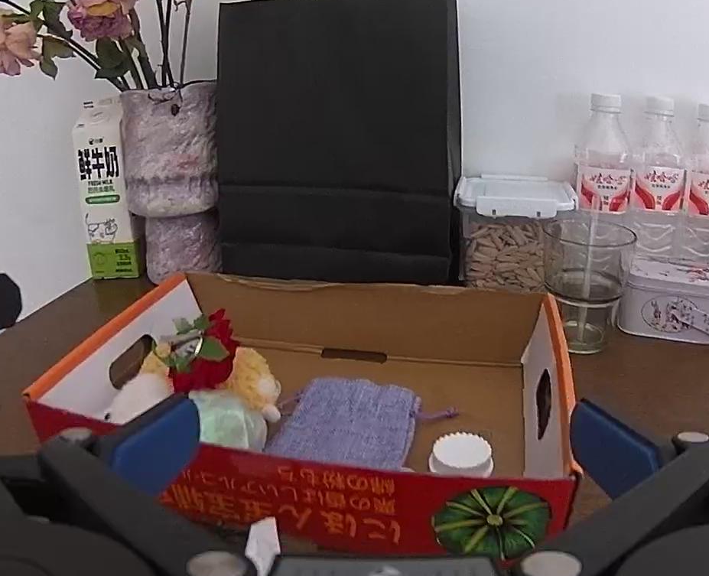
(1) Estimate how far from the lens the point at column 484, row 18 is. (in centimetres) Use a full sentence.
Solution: The photo places the point at column 484, row 18 at a depth of 56.6 cm.
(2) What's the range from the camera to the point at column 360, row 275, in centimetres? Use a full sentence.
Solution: From where the picture was taken, the point at column 360, row 275 is about 59.4 cm away.
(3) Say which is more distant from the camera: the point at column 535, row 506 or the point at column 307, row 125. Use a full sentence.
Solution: Of the point at column 535, row 506 and the point at column 307, row 125, the more distant from the viewpoint is the point at column 307, row 125.
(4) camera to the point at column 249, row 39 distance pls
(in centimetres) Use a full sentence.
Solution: The estimated depth of the point at column 249, row 39 from the camera is 54.6 cm.
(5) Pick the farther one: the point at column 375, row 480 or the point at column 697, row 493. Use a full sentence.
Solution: Seen from the camera, of the point at column 375, row 480 and the point at column 697, row 493 the further one is the point at column 375, row 480.
